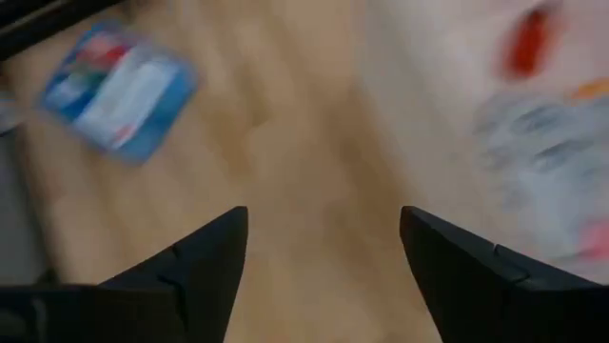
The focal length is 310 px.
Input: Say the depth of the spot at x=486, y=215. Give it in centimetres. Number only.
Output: 35.0
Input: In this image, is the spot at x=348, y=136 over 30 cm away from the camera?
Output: Yes
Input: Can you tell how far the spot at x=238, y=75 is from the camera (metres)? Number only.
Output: 0.406
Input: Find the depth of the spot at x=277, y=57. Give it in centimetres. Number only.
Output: 40.7
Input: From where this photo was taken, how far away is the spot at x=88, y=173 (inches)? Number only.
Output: 15.5
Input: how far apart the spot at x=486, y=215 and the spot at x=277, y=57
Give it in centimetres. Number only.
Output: 32.1
